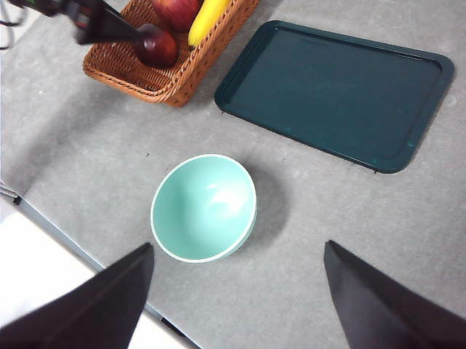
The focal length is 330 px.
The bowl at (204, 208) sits 27.4 cm from the gripper's fingertips.
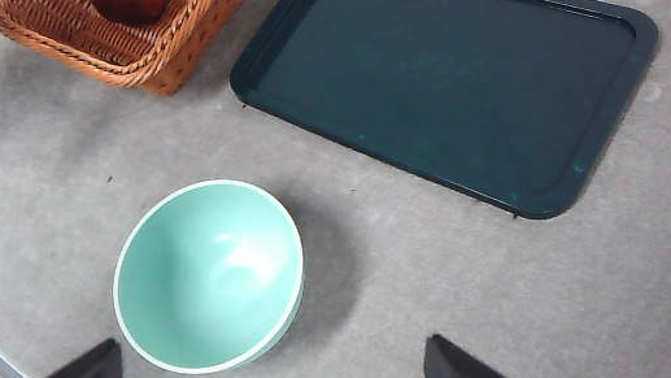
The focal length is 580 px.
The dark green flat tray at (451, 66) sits 34.2 cm from the gripper's fingertips.
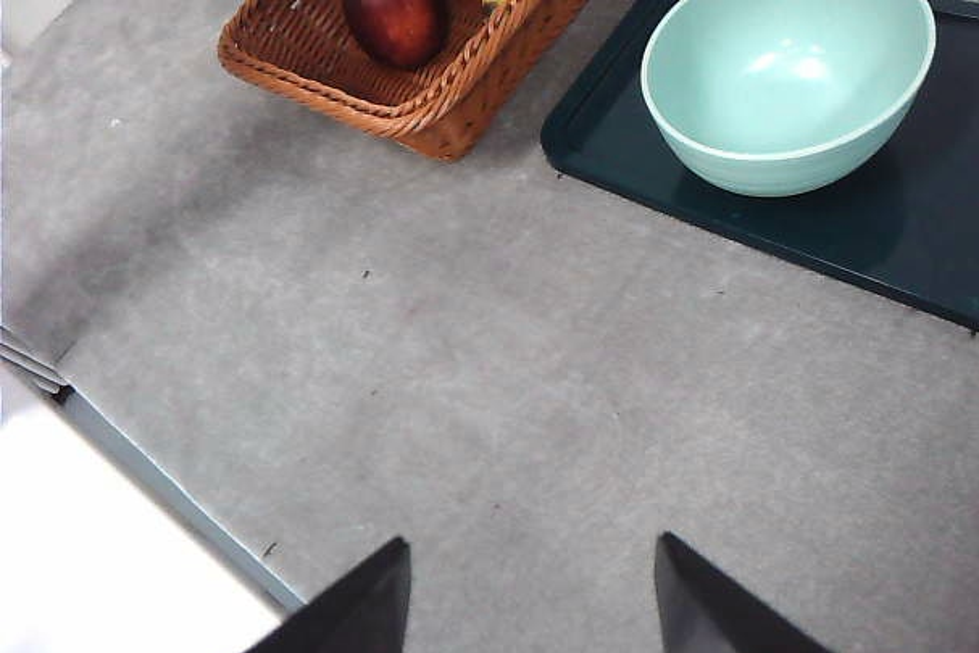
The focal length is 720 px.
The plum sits 39.6 cm from the gripper's fingertips.
